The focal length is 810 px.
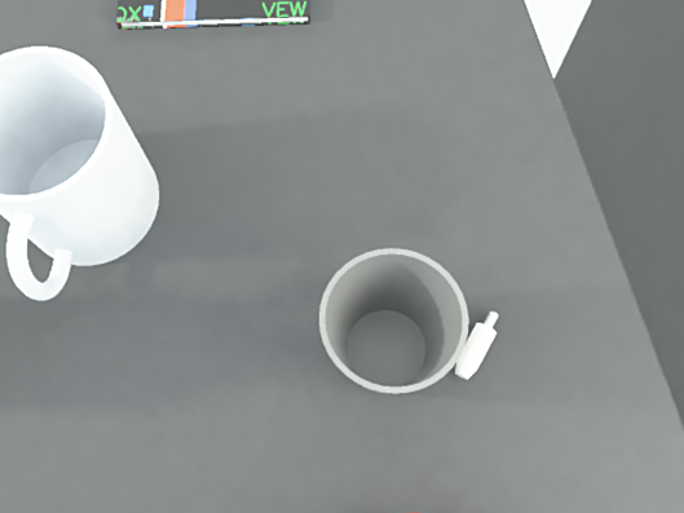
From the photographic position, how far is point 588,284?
49.8 centimetres

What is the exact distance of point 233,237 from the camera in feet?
1.67

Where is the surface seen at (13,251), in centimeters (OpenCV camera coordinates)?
(-17.0, -0.3, 40.6)

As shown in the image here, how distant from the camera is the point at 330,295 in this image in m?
0.41

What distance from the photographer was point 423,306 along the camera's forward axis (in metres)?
0.46

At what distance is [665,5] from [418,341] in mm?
771

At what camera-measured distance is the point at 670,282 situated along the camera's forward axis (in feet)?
4.02

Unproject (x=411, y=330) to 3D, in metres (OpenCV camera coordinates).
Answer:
(0.041, 0.044, 0.486)

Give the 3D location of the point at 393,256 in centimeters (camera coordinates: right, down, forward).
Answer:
(2.6, 0.0, 42.3)

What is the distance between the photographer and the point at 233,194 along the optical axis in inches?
20.35

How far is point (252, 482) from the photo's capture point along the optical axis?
46.3 centimetres

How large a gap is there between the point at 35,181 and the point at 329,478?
26.6cm

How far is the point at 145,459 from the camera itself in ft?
1.53

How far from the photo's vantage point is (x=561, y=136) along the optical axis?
0.53 m
